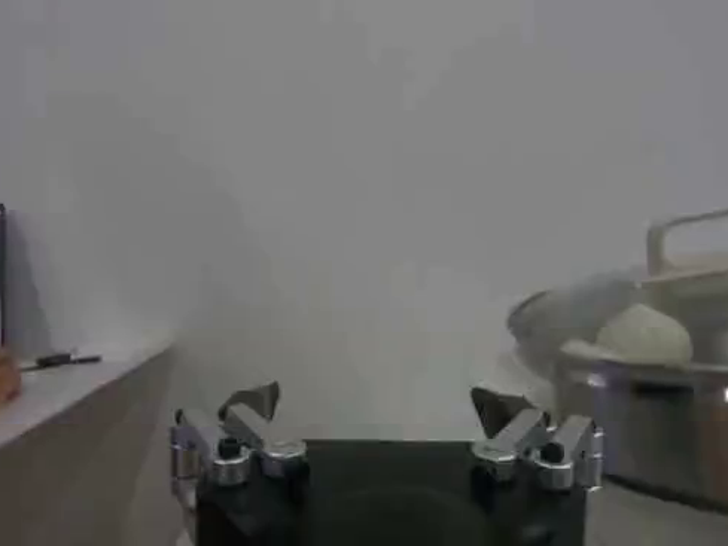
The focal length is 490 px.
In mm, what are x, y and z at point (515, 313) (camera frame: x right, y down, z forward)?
(126, 33, 410)

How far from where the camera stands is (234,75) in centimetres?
66.7

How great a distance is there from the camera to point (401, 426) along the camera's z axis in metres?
0.727

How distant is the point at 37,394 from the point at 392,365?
0.442m

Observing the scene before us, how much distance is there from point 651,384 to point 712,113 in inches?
19.95

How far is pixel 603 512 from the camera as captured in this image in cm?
29.7

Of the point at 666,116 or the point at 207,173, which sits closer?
the point at 666,116

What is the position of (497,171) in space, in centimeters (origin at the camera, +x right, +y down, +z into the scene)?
(17.4, -13.2, 64.4)

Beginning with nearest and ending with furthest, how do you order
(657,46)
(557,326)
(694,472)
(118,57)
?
(694,472)
(557,326)
(657,46)
(118,57)

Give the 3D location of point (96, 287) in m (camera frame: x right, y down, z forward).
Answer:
(-0.417, 0.023, 0.750)

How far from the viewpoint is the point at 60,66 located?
69.7 cm

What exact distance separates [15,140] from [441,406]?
2.470 feet

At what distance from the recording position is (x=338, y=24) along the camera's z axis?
2.086ft

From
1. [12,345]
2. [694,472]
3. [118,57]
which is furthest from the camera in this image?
[12,345]

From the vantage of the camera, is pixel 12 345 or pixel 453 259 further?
pixel 12 345

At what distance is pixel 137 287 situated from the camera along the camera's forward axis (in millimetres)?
741

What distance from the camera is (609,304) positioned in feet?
1.517

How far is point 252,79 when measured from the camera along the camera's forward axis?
66.5 centimetres

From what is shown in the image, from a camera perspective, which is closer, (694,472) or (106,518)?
(694,472)

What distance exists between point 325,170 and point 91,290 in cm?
41.5

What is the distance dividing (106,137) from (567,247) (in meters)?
0.669

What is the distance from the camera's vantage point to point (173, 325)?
29.28 inches

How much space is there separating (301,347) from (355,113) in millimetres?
340
